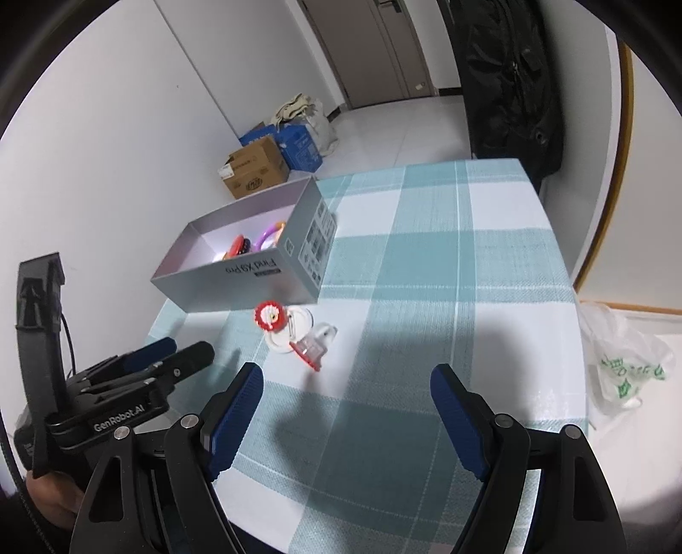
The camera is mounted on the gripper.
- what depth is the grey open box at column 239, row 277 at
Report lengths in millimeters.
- Approximately 195 millimeters
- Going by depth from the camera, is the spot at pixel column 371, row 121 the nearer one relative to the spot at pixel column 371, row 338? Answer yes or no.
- No
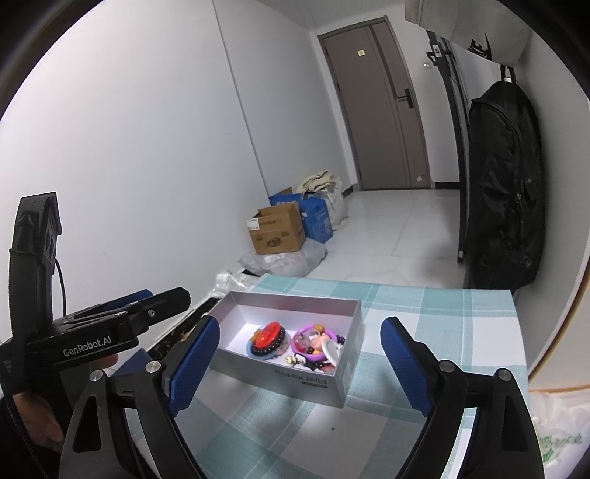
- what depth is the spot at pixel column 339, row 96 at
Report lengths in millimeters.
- Approximately 2045 millimeters
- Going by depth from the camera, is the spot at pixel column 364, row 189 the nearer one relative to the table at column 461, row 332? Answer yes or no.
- No
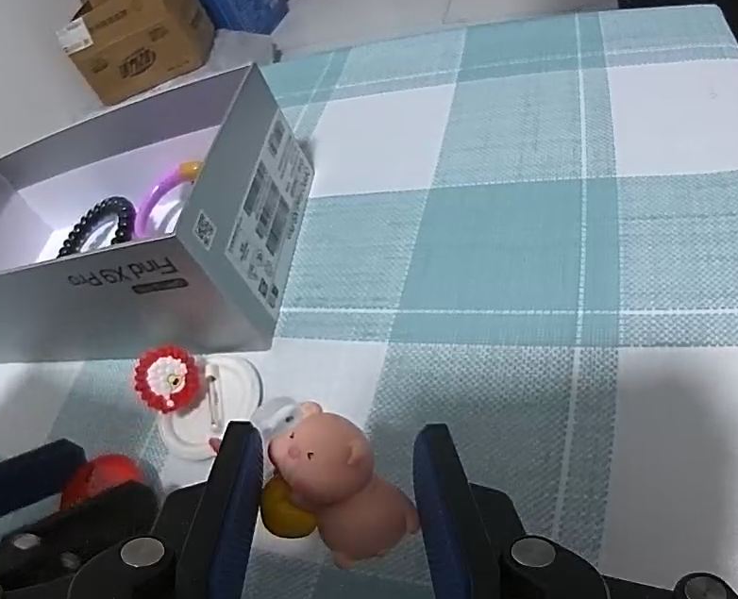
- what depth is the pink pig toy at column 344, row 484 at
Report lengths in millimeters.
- Approximately 110 millimeters
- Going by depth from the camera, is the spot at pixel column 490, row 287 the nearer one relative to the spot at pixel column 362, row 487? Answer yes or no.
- No
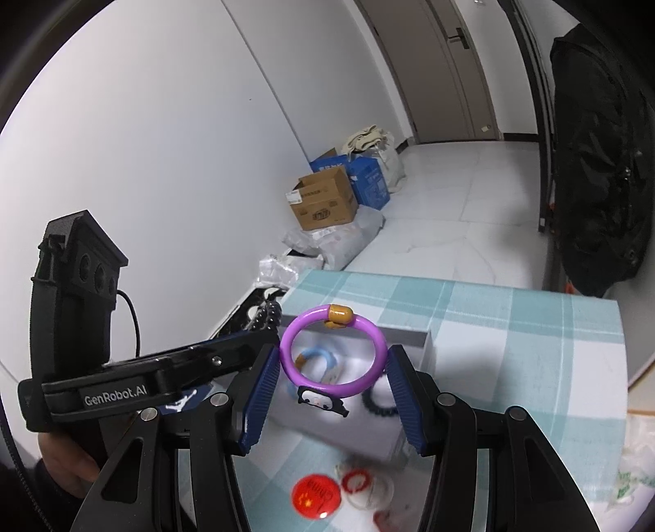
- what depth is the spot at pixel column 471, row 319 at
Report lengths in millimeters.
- Approximately 227 millimeters
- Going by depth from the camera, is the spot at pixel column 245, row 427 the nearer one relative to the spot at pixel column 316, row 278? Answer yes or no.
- Yes
